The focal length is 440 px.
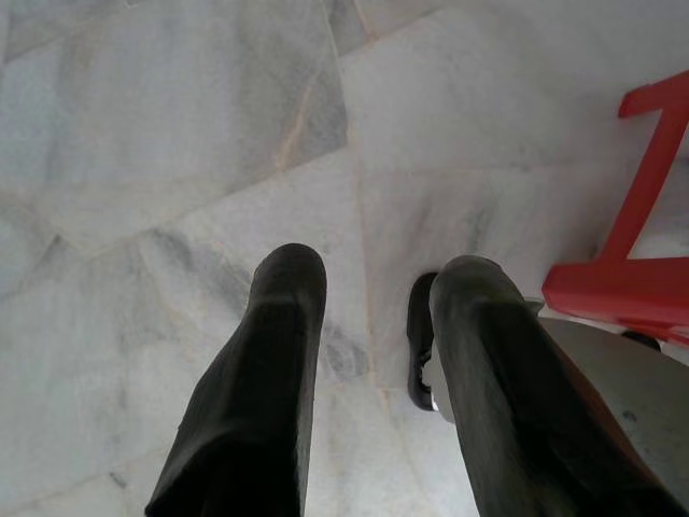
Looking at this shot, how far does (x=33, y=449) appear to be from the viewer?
695 mm

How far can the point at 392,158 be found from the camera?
645 mm

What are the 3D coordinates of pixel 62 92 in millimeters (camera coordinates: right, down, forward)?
(-444, -262, 680)

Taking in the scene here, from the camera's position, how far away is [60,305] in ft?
2.250

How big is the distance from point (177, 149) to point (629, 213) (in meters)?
0.632

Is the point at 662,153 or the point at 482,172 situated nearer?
the point at 662,153

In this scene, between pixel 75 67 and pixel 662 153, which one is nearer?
pixel 662 153

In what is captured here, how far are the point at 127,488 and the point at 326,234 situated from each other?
51.0 cm

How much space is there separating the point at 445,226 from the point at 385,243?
3.57 inches

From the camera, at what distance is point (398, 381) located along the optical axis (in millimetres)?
651

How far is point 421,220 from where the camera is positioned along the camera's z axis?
644mm

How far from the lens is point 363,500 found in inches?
25.95

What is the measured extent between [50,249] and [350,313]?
48.5 centimetres

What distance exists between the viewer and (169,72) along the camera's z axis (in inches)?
26.27

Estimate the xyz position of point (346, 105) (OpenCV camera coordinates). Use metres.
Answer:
(0.000, -0.229, 0.648)

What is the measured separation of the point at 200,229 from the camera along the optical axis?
667mm

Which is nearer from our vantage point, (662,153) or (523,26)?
(662,153)

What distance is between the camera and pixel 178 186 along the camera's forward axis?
0.668m

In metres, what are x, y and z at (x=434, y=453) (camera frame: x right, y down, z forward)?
(0.132, 0.292, 0.650)

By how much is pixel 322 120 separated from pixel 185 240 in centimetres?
27.8

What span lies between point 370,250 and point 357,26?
0.335 m
